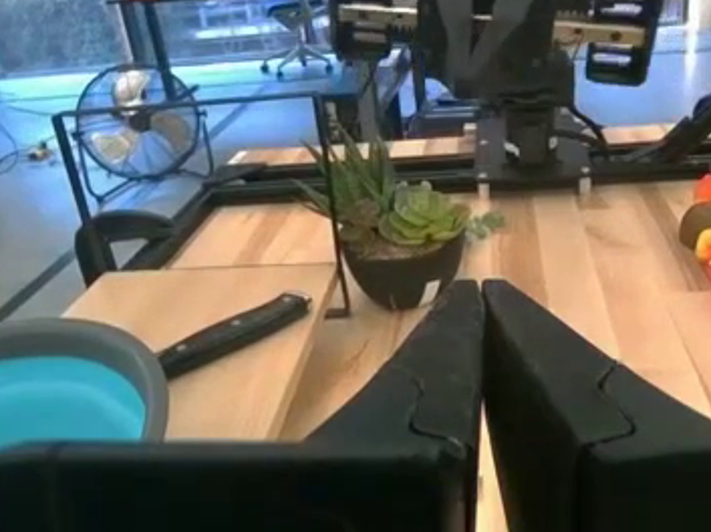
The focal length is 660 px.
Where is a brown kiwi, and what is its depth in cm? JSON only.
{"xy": [709, 216], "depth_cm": 55.8}
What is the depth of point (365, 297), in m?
0.541
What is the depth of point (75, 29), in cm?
428.1
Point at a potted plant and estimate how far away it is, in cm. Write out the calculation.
Position in the image: (405, 226)
Endpoints: (330, 176), (456, 273)
Size in the image = √((456 - 330)² + (273 - 176)²) = 159 px
Real size ≈ 12.5 cm
Distance = focal length · real size / size in the image = 660 · 12.5 / 159 = 51.9 cm
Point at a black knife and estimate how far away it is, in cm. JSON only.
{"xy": [244, 329], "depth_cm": 41.8}
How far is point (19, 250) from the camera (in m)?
2.603
